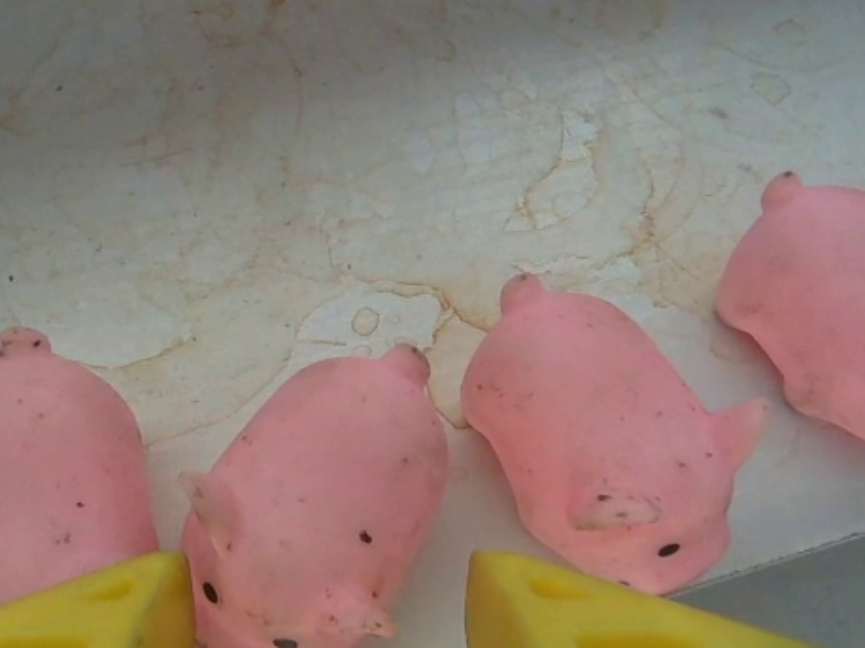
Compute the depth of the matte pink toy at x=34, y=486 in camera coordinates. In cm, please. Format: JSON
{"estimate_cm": 9.4}

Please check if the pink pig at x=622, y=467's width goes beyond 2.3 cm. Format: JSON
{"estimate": true}

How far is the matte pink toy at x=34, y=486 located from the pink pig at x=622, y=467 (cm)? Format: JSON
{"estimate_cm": 7.7}

